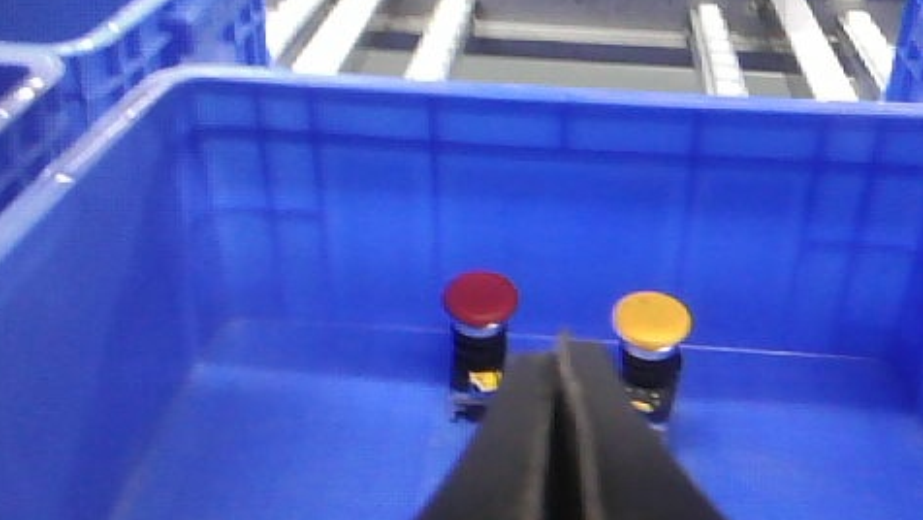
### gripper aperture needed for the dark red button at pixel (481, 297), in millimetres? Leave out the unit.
37

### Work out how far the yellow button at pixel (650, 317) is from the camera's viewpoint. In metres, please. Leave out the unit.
0.469

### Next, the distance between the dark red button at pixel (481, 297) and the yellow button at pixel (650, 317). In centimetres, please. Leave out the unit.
8.5

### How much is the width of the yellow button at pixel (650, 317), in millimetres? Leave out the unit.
38

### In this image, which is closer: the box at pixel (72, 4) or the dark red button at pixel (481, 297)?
dark red button

